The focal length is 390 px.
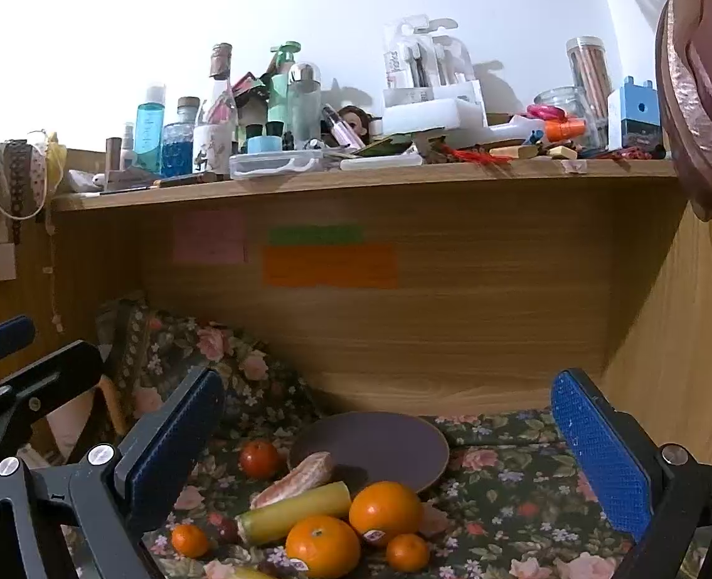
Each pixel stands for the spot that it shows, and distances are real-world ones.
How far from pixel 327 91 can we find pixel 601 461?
1.864 feet

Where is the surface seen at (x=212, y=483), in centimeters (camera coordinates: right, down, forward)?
(-17.3, 23.0, 39.6)

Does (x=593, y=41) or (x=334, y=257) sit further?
(x=334, y=257)

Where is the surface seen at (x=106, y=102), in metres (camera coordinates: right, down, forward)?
(-0.528, -0.372, 0.612)

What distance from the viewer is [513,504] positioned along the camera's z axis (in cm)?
34.1

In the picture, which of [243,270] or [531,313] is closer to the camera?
[531,313]

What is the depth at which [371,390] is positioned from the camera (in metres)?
0.578

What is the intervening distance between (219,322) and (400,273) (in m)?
0.310

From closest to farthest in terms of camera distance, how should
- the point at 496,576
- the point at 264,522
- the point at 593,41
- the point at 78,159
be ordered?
1. the point at 496,576
2. the point at 264,522
3. the point at 593,41
4. the point at 78,159

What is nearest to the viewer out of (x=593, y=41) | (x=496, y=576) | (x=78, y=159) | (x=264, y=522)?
(x=496, y=576)

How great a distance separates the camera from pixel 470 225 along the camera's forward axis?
1.638ft

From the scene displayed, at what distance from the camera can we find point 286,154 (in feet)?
1.046

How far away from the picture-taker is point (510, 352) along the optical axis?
51.9 centimetres

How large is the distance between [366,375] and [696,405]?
44.5cm

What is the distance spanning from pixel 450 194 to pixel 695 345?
0.357m

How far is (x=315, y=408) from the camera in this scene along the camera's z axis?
53.9cm

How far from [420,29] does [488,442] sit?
553 millimetres

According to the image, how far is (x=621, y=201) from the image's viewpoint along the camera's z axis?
1.338 feet

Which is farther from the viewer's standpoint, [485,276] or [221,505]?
[485,276]

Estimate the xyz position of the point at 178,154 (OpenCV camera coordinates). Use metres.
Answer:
(-0.207, -0.150, 0.393)

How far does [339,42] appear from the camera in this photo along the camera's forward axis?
19.71 inches

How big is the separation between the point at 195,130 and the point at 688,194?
0.452m

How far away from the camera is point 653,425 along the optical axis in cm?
31.3
